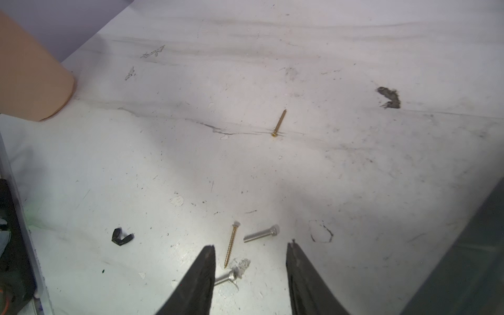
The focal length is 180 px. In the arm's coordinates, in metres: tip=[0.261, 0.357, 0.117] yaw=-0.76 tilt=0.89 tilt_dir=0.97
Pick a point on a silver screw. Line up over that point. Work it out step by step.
Silver screw: at (272, 231)
Where the gripper would land: (265, 243)
Gap right in the image: about 0.007 m
Gap up in the image: about 0.011 m
Image right, in the arm's axes = (cos(yaw), sin(yaw)) = (cos(-0.76), sin(-0.76)) = (0.725, -0.689)
Image up, in the arm's axes = (-sin(yaw), cos(yaw)) = (0.689, 0.725)
Move = gap right * image right + gap up * image up = 0.007 * (0.725, -0.689) + 0.011 * (0.689, 0.725) = (0.013, 0.003) m
New position = tip + move = (0.261, 0.357) + (0.013, 0.003) = (0.274, 0.360) m
Distance to move = sqrt(0.013^2 + 0.003^2) = 0.013 m
Lined up already (within 0.02 m)? 0.013 < 0.02, so yes
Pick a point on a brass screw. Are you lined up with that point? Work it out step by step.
Brass screw: at (275, 132)
Where the gripper would land: (265, 243)
Gap right in the image: about 0.018 m
Gap up in the image: about 0.116 m
Image right, in the arm's axes = (cos(yaw), sin(yaw)) = (cos(-0.76), sin(-0.76)) = (0.725, -0.689)
Image up, in the arm's axes = (-sin(yaw), cos(yaw)) = (0.689, 0.725)
Move = gap right * image right + gap up * image up = 0.018 * (0.725, -0.689) + 0.116 * (0.689, 0.725) = (0.093, 0.072) m
New position = tip + move = (0.261, 0.357) + (0.093, 0.072) = (0.354, 0.429) m
Distance to move = sqrt(0.093^2 + 0.072^2) = 0.118 m
Lined up (within 0.02 m)? 0.118 >= 0.02, so no
